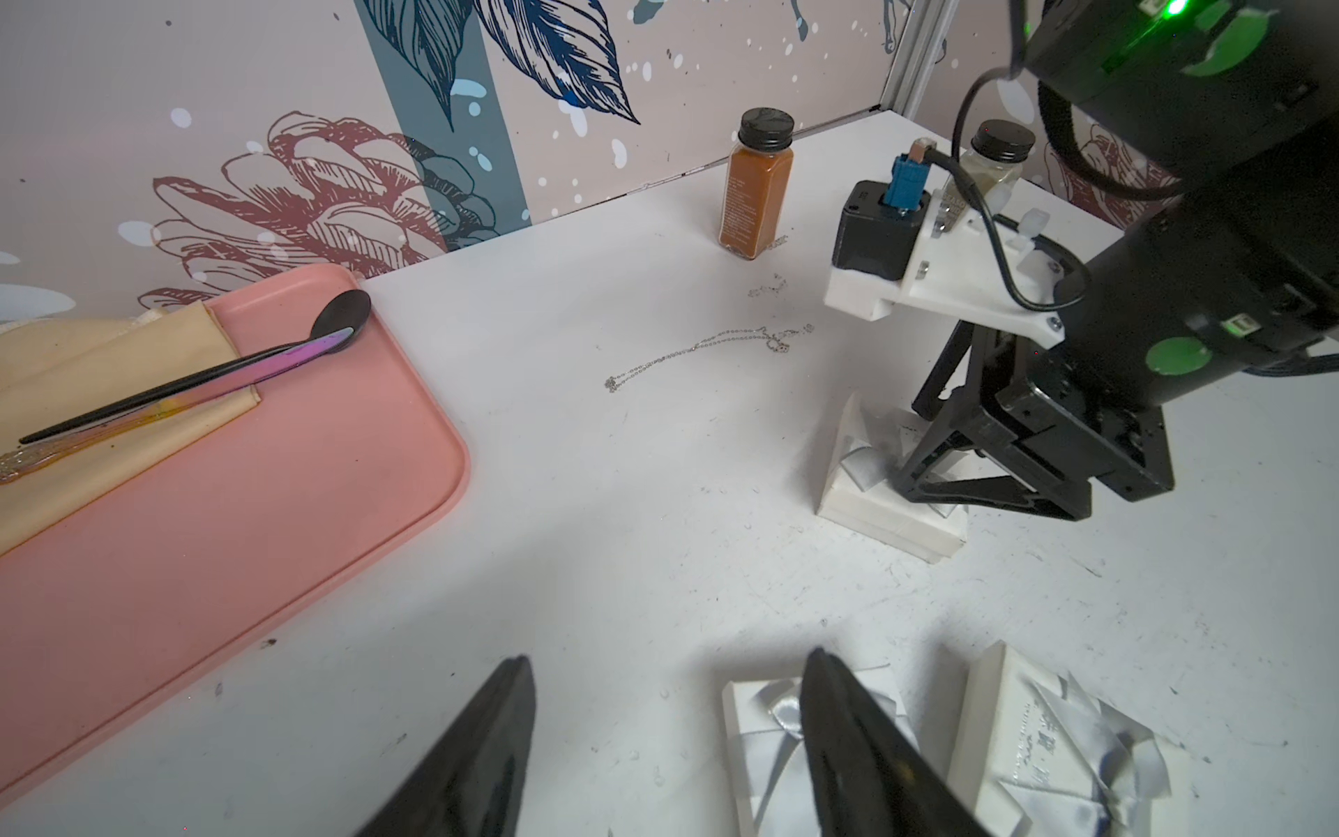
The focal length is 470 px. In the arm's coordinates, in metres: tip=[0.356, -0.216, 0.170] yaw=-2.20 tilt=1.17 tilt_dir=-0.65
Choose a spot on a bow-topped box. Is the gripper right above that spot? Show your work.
Bow-topped box: at (1062, 768)
Going straight down, the gripper lands at: (653, 763)
Offset right in the picture ≈ 0.164 m
Offset up in the picture ≈ -0.006 m
Picture right, in the arm's axes = (cos(yaw), sin(yaw)) = (cos(-2.20), sin(-2.20)) = (-0.589, -0.808)
Picture up, in the arm's axes = (-sin(yaw), cos(yaw)) = (0.808, -0.589)
Move = offset right * picture right + offset up * picture up = 0.164 * (-0.589, -0.808) + (-0.006) * (0.808, -0.589) = (-0.101, -0.129) m
Target = tip + move = (0.356, -0.216) + (-0.101, -0.129) = (0.255, -0.345) m
Length of the move = sqrt((-0.101)^2 + (-0.129)^2) = 0.164 m
Lined up (within 0.02 m)? 0.164 >= 0.02, so no
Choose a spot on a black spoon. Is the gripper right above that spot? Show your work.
Black spoon: at (346, 312)
Going straight down, the gripper lands at: (653, 763)
Offset right in the picture ≈ -0.234 m
Offset up in the picture ≈ 0.259 m
Picture right, in the arm's axes = (cos(yaw), sin(yaw)) = (cos(-2.20), sin(-2.20)) = (-0.589, -0.808)
Picture up, in the arm's axes = (-sin(yaw), cos(yaw)) = (0.808, -0.589)
Move = offset right * picture right + offset up * picture up = -0.234 * (-0.589, -0.808) + 0.259 * (0.808, -0.589) = (0.347, 0.037) m
Target = tip + move = (0.356, -0.216) + (0.347, 0.037) = (0.703, -0.179) m
Length of the move = sqrt(0.347^2 + 0.037^2) = 0.349 m
Lined up (within 0.02 m)? 0.349 >= 0.02, so no
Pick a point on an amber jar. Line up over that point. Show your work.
Amber jar: at (760, 158)
Going straight down, the gripper lands at: (653, 763)
Offset right in the picture ≈ 0.079 m
Offset up in the picture ≈ 0.361 m
Picture right, in the arm's axes = (cos(yaw), sin(yaw)) = (cos(-2.20), sin(-2.20)) = (-0.589, -0.808)
Picture up, in the arm's axes = (-sin(yaw), cos(yaw)) = (0.808, -0.589)
Move = offset right * picture right + offset up * picture up = 0.079 * (-0.589, -0.808) + 0.361 * (0.808, -0.589) = (0.245, -0.276) m
Target = tip + move = (0.356, -0.216) + (0.245, -0.276) = (0.601, -0.492) m
Length of the move = sqrt(0.245^2 + (-0.276)^2) = 0.369 m
Lined up already (within 0.02 m)? 0.369 >= 0.02, so no
